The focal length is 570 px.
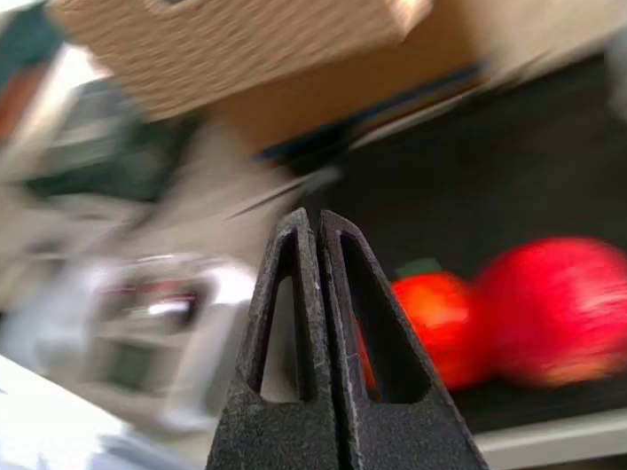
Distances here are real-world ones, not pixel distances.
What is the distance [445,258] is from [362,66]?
22.8cm

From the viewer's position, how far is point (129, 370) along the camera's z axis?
1.850ft

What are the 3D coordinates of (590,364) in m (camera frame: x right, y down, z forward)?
(0.153, 0.073, 0.328)

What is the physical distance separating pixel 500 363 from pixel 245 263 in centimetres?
28.8

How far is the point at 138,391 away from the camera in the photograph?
0.538 meters

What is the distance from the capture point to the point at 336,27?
49.3 cm

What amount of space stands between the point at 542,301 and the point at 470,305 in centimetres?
5.2

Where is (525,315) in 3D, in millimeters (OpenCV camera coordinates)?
(118, 45, 330)

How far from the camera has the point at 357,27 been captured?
491 millimetres

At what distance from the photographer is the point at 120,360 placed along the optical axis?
0.580 metres

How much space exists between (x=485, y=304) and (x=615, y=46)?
0.290 m

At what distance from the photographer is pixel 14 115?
127.3 centimetres

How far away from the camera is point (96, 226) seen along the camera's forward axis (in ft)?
2.606

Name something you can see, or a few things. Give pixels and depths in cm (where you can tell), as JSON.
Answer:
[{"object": "red fruit", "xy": [569, 313]}, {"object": "orange-red fruit", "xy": [445, 326], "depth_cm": 35.2}]

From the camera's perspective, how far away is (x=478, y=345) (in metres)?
0.358
